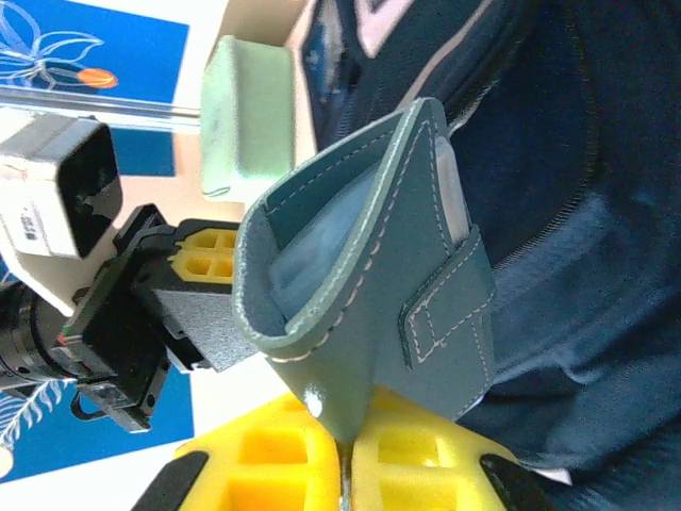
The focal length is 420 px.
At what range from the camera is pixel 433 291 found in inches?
4.04

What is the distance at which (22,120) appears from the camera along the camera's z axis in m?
0.151

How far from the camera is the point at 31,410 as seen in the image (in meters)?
0.670

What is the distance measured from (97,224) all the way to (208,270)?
0.049 metres

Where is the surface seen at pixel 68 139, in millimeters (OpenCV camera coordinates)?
(-98, -42, 150)

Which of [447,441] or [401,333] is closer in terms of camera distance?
[447,441]

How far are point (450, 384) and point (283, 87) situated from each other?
0.576 meters

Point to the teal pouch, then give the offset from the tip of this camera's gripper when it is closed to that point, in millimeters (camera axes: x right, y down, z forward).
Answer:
(362,298), offset (3, -26, -22)

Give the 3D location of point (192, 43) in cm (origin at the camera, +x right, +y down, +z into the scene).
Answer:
(-24.0, -34.8, 67.9)

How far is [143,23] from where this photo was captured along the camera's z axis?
0.625 meters

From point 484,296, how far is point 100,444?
80.8 centimetres

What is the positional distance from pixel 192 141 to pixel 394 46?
74.4cm

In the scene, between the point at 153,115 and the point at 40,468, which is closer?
the point at 40,468

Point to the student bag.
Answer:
(575, 213)

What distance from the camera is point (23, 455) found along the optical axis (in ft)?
2.105

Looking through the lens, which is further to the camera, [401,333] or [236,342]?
[236,342]

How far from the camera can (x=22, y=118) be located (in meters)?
0.152

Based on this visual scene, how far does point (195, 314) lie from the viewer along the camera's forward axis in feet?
0.589

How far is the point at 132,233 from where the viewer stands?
213mm
